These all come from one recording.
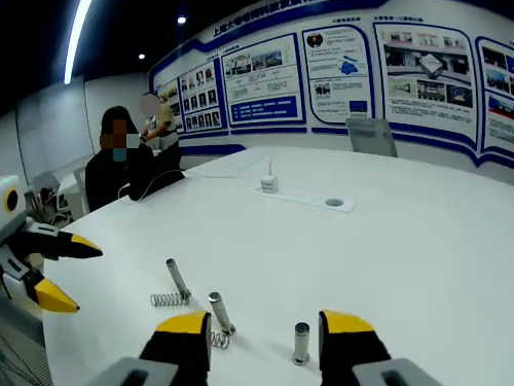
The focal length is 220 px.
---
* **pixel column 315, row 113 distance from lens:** 2.1 m
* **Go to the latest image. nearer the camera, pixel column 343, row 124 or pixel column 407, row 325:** Pixel column 407, row 325
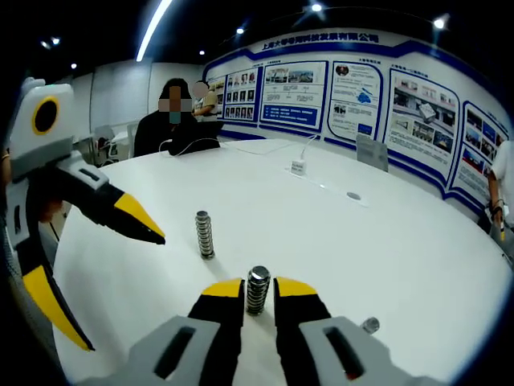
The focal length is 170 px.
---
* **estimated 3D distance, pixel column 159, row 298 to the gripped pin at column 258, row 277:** 0.1 m
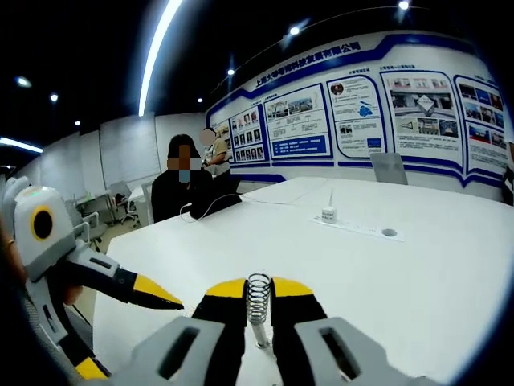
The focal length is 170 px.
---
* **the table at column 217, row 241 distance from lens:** 0.4 m
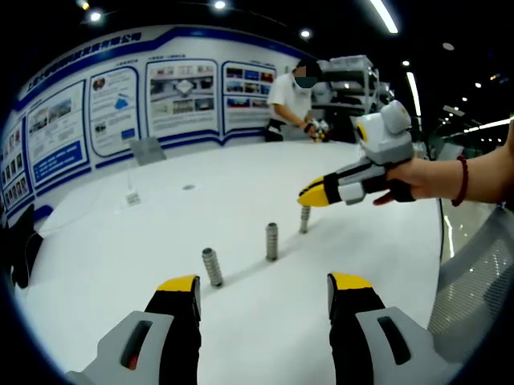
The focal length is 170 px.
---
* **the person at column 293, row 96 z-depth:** 1.3 m
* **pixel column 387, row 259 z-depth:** 0.2 m
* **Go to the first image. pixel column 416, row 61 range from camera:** 1.2 m
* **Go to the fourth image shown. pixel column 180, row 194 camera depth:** 0.4 m
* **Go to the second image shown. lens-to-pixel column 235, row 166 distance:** 0.5 m
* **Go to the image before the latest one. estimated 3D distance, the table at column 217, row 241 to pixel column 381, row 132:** 2.0 m
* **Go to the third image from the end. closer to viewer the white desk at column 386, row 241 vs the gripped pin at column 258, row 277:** The gripped pin
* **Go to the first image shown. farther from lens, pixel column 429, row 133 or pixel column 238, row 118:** Pixel column 238, row 118
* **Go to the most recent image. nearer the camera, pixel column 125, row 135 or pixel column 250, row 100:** Pixel column 125, row 135
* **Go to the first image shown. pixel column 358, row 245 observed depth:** 0.3 m
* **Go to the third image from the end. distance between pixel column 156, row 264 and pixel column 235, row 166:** 0.4 m
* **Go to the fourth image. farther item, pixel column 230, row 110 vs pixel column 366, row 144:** Pixel column 230, row 110
